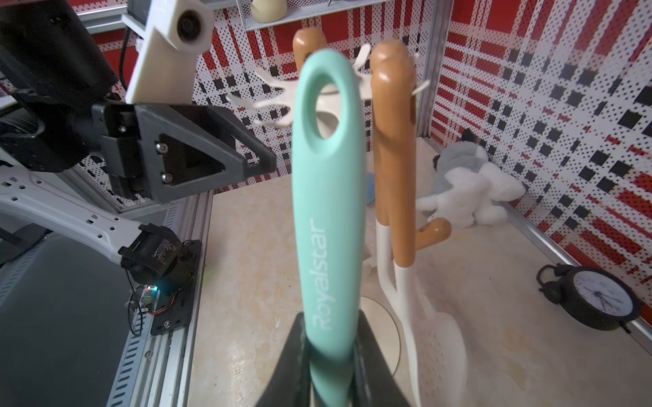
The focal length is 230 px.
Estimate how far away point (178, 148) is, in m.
0.172
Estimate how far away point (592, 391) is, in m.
0.324
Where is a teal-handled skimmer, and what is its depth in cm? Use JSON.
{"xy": [327, 161], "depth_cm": 6.3}
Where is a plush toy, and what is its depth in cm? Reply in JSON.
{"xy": [472, 182], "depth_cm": 45.6}
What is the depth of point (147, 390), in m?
0.388
